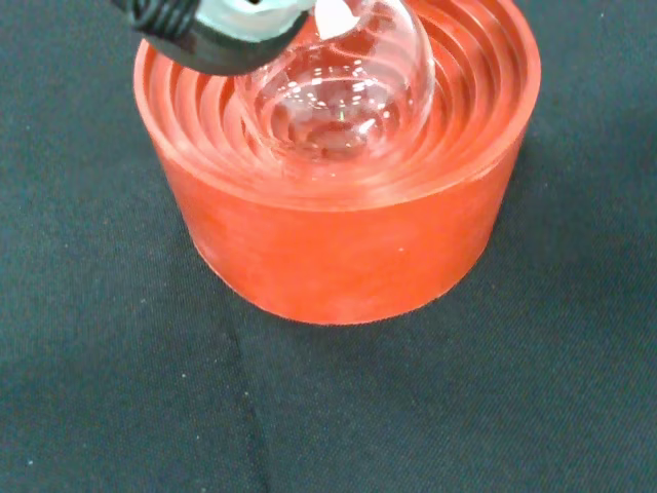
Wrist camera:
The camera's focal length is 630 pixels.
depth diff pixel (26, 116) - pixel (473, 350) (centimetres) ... 5
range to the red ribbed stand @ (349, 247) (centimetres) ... 13
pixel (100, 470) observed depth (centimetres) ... 15
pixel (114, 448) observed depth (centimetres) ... 15
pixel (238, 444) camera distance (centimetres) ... 15
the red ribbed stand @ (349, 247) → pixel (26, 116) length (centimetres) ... 14
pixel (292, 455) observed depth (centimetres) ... 15
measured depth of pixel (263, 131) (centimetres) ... 15
